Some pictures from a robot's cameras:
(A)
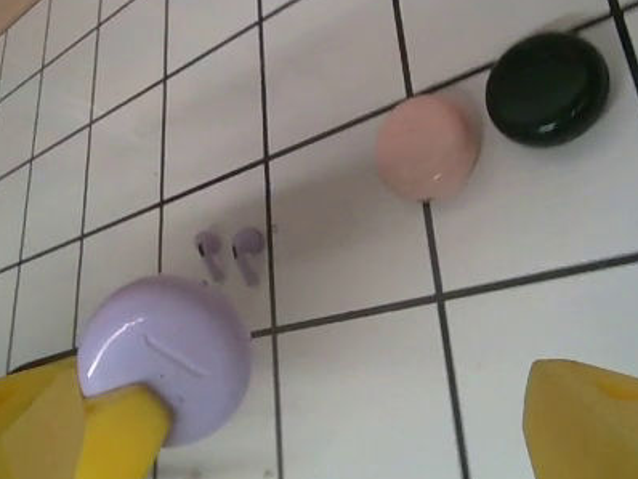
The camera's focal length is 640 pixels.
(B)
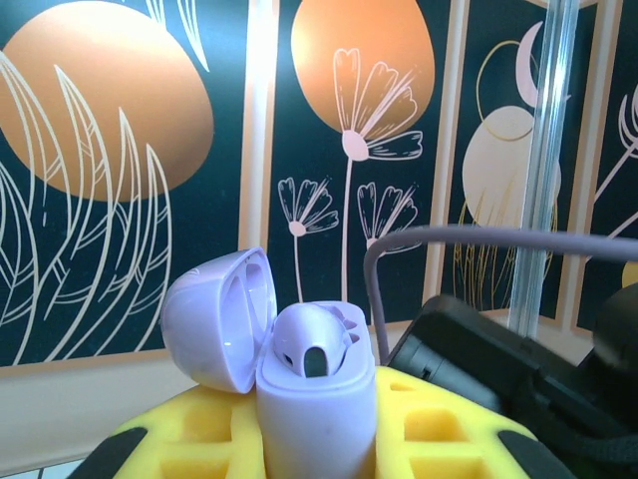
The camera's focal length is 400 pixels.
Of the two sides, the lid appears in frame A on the right.
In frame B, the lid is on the left.
